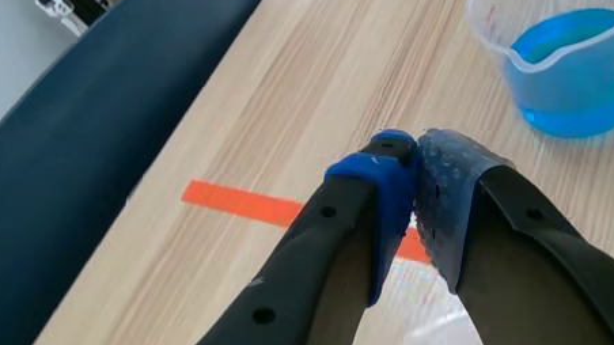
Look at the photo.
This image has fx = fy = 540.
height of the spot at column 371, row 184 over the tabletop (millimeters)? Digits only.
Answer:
188
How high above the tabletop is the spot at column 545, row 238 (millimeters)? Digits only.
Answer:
186
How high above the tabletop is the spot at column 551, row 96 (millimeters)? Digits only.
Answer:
50
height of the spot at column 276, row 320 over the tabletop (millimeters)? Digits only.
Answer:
209
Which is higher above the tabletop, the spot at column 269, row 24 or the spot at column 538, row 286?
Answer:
spot at column 538, row 286
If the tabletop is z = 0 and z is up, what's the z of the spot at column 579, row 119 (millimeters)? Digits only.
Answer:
26
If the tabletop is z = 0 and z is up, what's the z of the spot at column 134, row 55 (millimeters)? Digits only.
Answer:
38
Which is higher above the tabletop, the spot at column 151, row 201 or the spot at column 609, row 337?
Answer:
spot at column 609, row 337
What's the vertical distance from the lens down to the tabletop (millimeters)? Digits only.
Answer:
264
